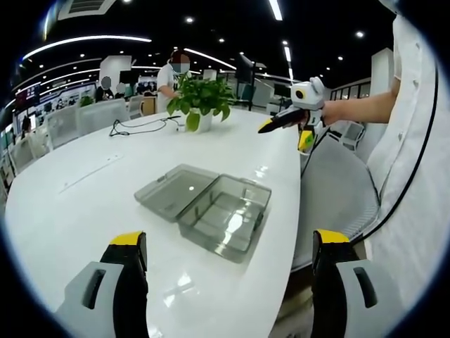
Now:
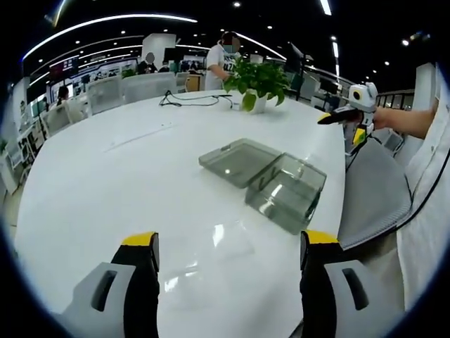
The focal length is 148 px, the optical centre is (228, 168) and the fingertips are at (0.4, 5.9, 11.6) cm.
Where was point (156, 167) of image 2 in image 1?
[101, 206]
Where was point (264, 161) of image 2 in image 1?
[200, 187]
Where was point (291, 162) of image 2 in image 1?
[230, 183]
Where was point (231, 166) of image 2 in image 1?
[167, 198]
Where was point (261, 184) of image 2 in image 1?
[197, 213]
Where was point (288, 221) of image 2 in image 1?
[231, 249]
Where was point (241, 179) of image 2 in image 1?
[172, 213]
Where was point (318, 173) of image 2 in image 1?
[261, 189]
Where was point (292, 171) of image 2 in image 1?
[233, 192]
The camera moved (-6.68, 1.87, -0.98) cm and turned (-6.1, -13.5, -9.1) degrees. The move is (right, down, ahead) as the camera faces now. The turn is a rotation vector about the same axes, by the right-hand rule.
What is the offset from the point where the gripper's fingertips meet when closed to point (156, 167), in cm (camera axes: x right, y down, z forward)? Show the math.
Same point in image 1: (101, 206)
Lens distortion: too large to triangulate
Estimated depth: about 29.9 cm
Right of the camera: about -15.7 cm
Down from the camera: about -0.3 cm
Offset = (right, down, depth) - fingertips = (-15.7, -0.3, 29.9) - (0.4, 5.9, 11.6) = (-16.1, -6.2, 18.3) cm
If I closed now, would that point be between the fingertips? no
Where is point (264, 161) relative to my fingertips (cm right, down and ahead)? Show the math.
Same point in image 1: (200, 187)
Lens distortion: small
With the camera's turn undone = (200, 187) rotated by (6.1, 13.5, 9.1) degrees = (234, 169)
Parallax in x = 234 - 264 = -30 px
Pixels from centre = 234 - 228 = 6 px
Depth = (focal length * move right - pixels from centre * move ahead) / parallax = (148 * (-6.68) - 6 * (-0.98)) / (-30) = (-988.64 - (-5.88)) / (-30) = -982.76 / (-30) = 32.8 cm
Right of the camera: about 8.3 cm
Down from the camera: about -1.5 cm
Offset = (right, down, depth) - fingertips = (8.3, -1.5, 32.8) - (0.4, 5.9, 11.6) = (7.9, -7.4, 21.2) cm
If I closed now, would that point be between the fingertips? no
